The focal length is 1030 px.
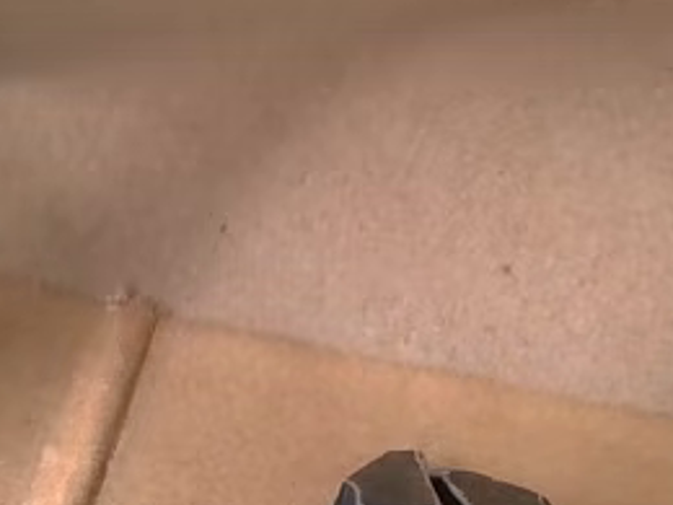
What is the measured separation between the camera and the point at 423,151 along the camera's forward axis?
0.492 feet

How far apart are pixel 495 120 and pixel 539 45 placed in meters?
0.021

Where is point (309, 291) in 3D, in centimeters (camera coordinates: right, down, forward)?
(-0.3, 0.5, 13.2)

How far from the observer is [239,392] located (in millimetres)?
123

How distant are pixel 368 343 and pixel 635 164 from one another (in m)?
0.047

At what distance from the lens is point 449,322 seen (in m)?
0.128

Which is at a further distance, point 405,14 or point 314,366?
point 405,14

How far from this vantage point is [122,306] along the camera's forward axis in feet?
0.434

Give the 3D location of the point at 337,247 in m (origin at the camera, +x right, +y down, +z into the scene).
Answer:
(0.000, 0.000, 0.137)

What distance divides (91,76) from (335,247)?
0.059 meters

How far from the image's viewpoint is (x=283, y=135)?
0.155 metres

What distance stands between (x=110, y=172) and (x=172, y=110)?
0.056 ft

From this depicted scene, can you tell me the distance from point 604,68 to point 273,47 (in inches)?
2.10

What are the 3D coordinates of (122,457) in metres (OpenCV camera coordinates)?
(-0.025, 0.024, 0.117)

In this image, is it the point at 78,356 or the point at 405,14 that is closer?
the point at 78,356

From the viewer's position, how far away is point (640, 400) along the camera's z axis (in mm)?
118

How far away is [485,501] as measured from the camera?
0.266 ft

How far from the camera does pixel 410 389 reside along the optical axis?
0.396 feet

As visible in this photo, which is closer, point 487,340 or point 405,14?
point 487,340

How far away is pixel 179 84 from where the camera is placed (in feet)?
0.549

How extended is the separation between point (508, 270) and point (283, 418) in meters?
0.036
